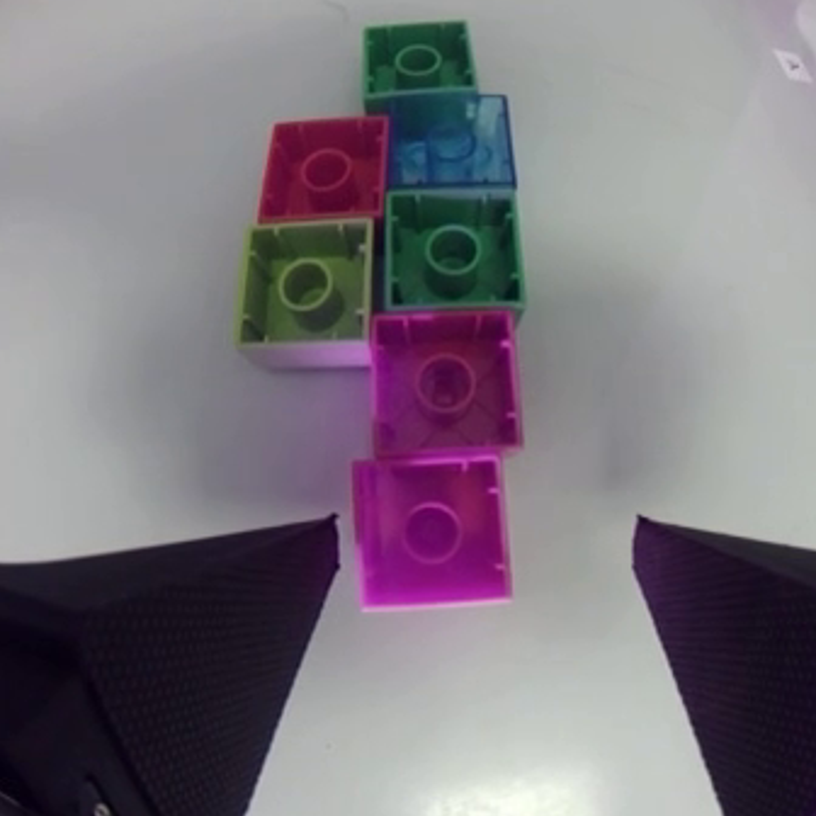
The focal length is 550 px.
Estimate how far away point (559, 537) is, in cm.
13.6
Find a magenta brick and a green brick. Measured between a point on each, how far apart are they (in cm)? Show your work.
Magenta brick: pixel (431, 499), depth: about 11.5 cm
Green brick: pixel (452, 231), depth: about 12.7 cm
Offset across the image: about 6.1 cm
Depth offset = 12.7 - 11.5 = 1.2 cm
Distance = sqrt(offset across the image^2 + depth offset^2) = sqrt(6.1^2 + 1.2^2) = 6.2 cm
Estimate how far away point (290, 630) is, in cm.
8.7
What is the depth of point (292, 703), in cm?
11.9
